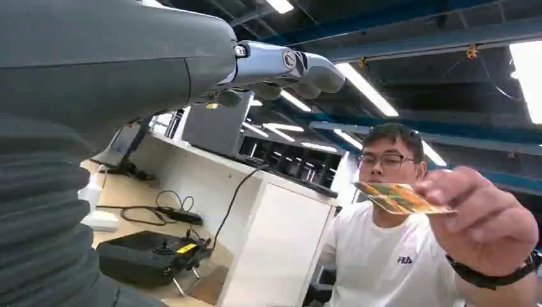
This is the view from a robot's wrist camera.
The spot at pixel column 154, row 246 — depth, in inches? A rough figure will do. 19 inches.
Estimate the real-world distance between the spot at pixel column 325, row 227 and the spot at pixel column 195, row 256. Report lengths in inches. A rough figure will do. 11 inches.
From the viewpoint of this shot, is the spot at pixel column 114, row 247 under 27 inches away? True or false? True.
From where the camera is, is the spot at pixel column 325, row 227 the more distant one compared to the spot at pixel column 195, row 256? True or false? True.
